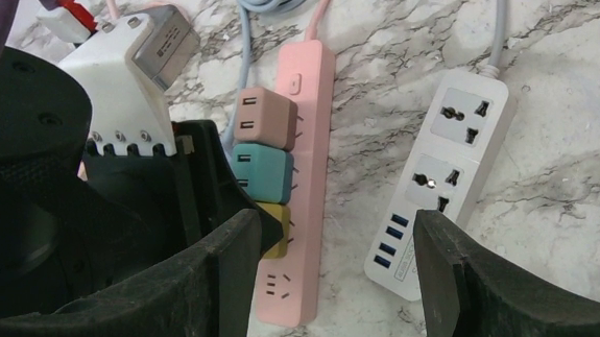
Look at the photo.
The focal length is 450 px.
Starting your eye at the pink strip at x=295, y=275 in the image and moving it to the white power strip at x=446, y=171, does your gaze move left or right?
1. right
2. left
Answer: 1
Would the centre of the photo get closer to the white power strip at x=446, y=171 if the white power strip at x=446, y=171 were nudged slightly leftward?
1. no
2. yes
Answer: 2
